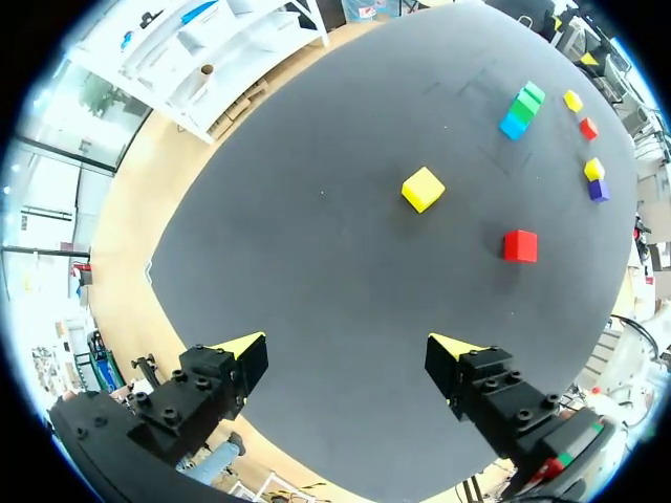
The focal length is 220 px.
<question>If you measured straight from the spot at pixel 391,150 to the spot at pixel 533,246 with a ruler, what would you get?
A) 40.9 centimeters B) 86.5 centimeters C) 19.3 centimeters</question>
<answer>C</answer>
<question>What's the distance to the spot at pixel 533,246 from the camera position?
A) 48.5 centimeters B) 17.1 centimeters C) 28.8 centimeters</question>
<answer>B</answer>
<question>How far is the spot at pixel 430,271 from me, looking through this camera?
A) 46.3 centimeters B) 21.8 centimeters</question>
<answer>B</answer>
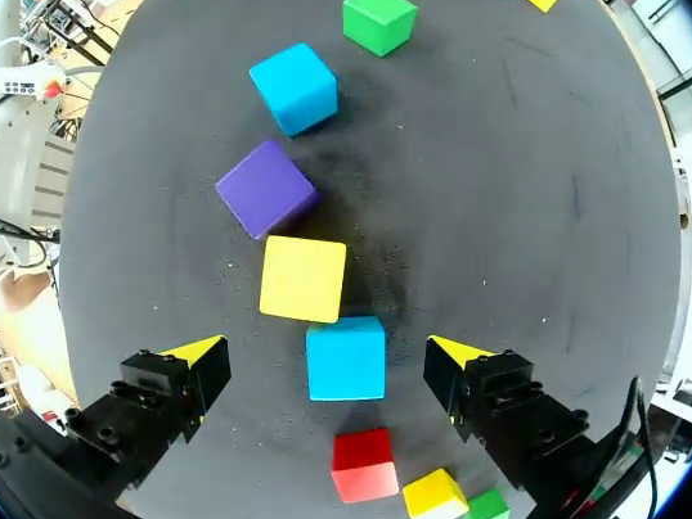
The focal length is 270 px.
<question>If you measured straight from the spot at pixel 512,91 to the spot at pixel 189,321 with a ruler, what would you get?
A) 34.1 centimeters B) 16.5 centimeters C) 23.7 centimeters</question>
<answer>C</answer>
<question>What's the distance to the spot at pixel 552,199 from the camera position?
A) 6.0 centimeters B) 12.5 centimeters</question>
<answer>B</answer>
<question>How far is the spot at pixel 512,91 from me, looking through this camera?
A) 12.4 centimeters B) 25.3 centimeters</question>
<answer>A</answer>
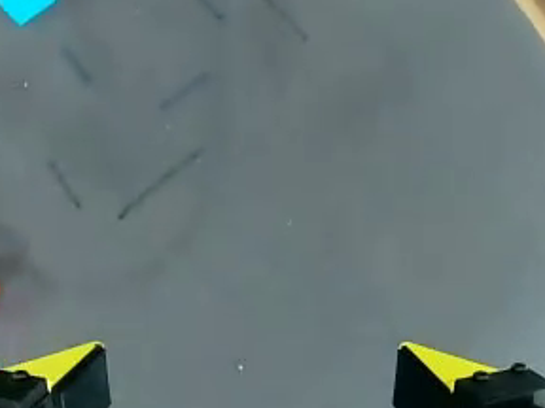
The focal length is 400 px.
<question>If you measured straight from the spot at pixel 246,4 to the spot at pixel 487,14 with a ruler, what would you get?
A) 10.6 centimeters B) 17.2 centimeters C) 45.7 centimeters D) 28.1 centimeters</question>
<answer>B</answer>
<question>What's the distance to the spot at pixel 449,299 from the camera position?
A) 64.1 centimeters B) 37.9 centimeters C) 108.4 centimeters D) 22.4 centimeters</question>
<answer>D</answer>
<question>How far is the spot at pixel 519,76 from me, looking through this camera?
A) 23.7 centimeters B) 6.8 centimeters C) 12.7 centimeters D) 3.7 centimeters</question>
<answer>A</answer>
